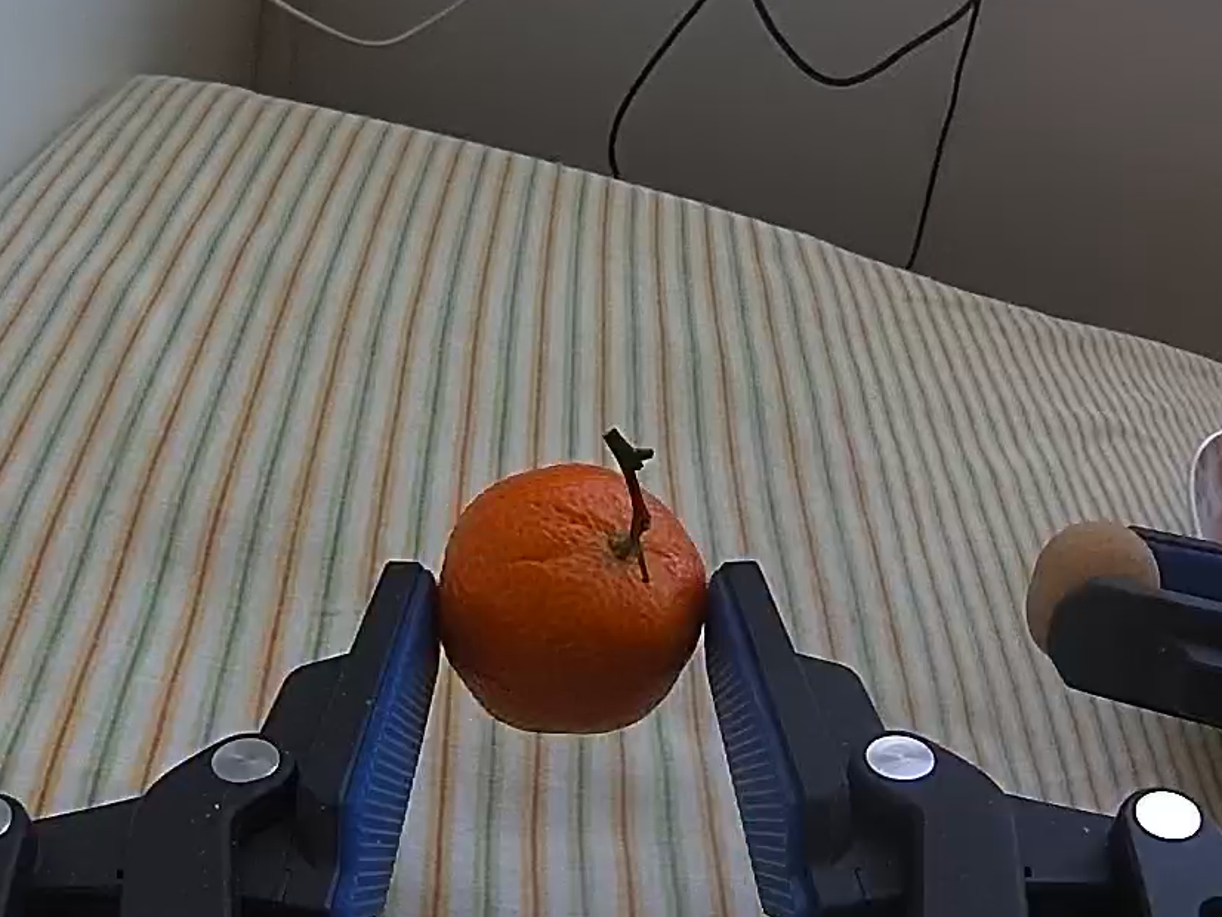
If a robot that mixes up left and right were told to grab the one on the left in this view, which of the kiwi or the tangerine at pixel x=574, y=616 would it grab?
the kiwi
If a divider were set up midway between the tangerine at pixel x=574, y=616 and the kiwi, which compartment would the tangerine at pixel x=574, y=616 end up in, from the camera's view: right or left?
left
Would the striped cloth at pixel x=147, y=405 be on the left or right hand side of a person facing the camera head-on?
right
